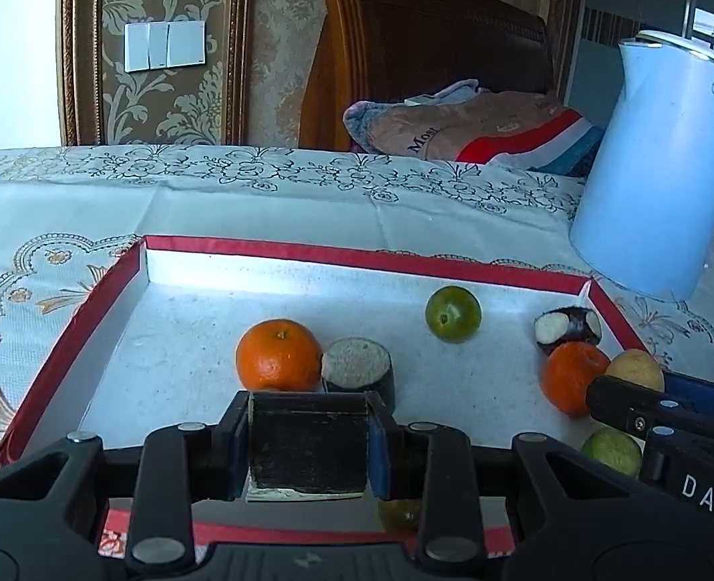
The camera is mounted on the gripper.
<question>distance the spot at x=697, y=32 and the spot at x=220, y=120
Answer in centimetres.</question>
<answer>341.7 centimetres</answer>
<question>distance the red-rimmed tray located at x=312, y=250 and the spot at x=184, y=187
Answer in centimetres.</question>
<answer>21.1 centimetres</answer>
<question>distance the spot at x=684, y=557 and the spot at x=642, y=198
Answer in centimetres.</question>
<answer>41.5 centimetres</answer>
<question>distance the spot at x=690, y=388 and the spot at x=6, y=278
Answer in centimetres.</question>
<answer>40.9 centimetres</answer>
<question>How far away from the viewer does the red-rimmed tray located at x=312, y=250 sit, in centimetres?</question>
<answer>31.7 centimetres</answer>
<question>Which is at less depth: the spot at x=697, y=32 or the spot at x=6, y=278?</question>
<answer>the spot at x=6, y=278</answer>
